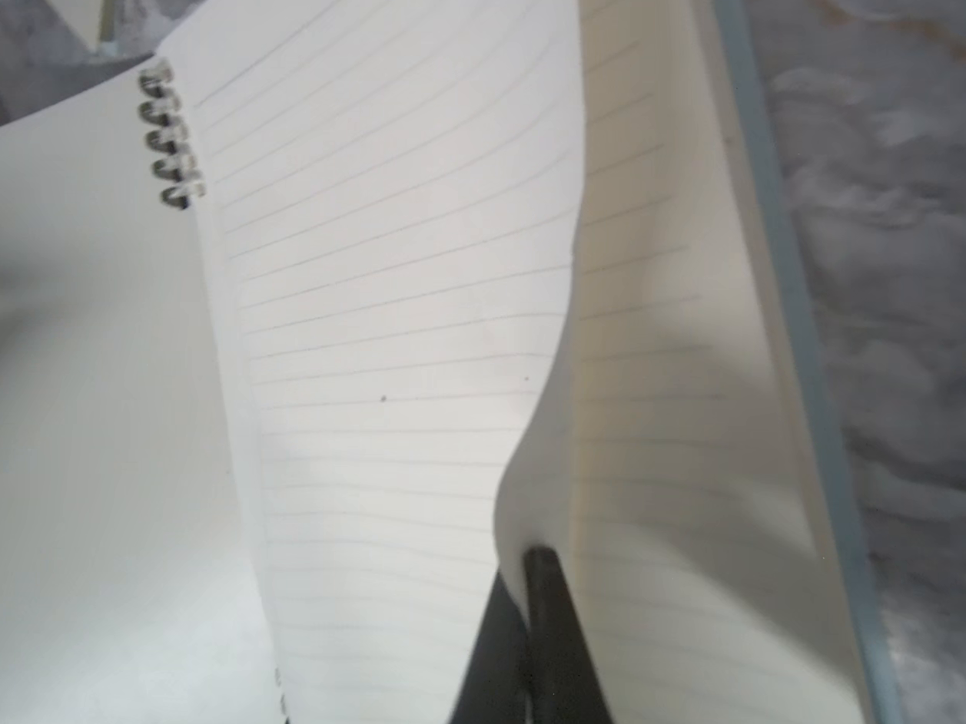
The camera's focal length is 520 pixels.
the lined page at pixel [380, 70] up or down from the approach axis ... up
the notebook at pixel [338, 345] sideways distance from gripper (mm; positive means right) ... -55
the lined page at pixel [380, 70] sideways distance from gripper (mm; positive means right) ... -37
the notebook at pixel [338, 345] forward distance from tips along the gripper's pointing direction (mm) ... 58
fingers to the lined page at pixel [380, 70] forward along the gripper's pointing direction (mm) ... 67
